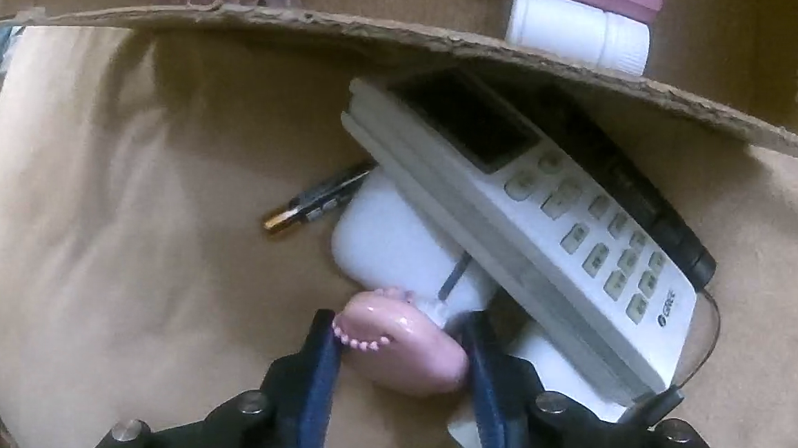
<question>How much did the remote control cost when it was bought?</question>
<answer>I can't tell what the remote control cost from this photo.</answer>
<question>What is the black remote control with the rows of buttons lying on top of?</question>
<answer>The remote control with the rows of buttons is white, not black, and it is lying on top of a white object.</answer>
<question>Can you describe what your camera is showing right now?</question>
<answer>Two dark gripper fingers are holding a glossy pink object with a row of small beads on it. Beyond it, a remote control lies over a white rounded object, with a battery-like cylinder and a dark, long object nearby. The items rest on a brown surface, and a cardboard edge runs across the top with a white cap or bottle behind it.</answer>
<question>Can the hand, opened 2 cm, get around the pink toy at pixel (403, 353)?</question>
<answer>no</answer>
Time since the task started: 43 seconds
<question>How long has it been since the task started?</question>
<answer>It has been 43 seconds since the task started.</answer>
